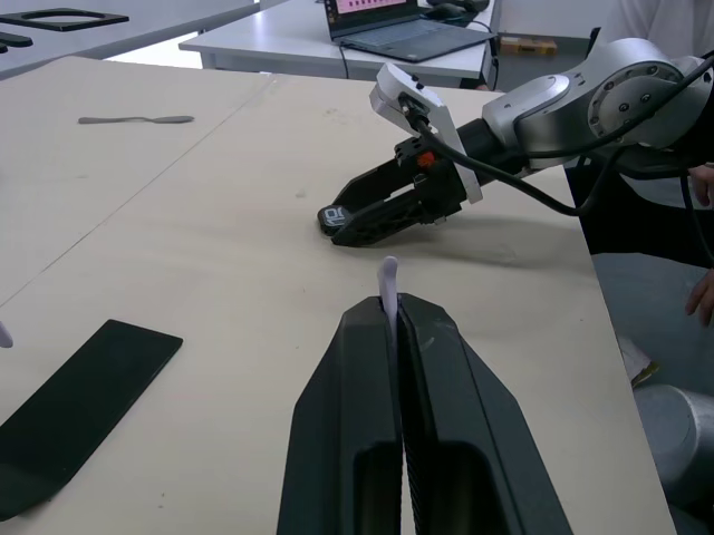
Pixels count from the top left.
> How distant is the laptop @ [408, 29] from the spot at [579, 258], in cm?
90.9
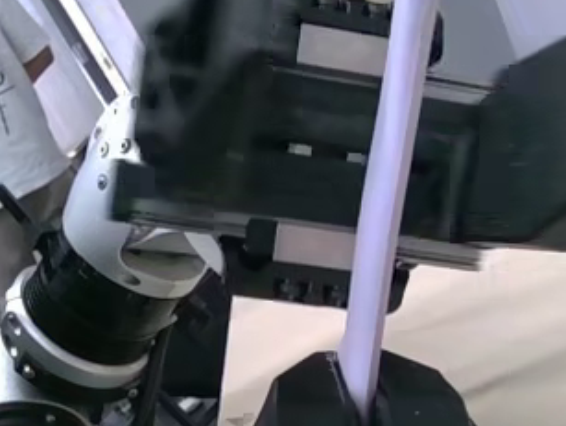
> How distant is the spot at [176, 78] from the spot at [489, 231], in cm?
6.0
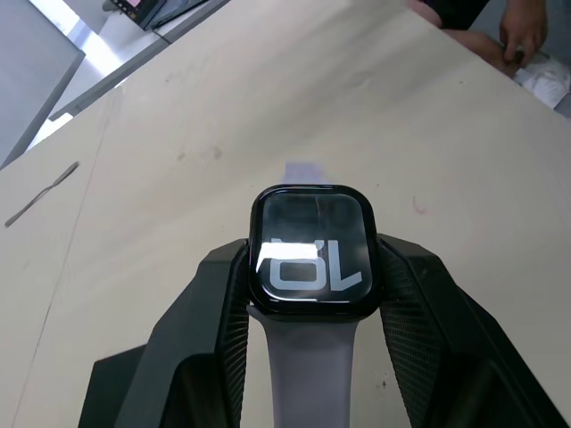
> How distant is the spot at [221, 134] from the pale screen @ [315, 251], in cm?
28.8
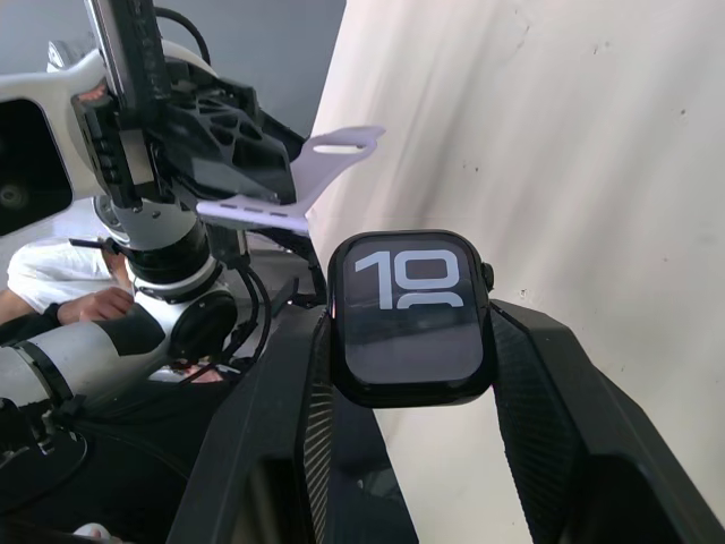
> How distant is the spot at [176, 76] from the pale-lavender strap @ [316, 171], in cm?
6.9
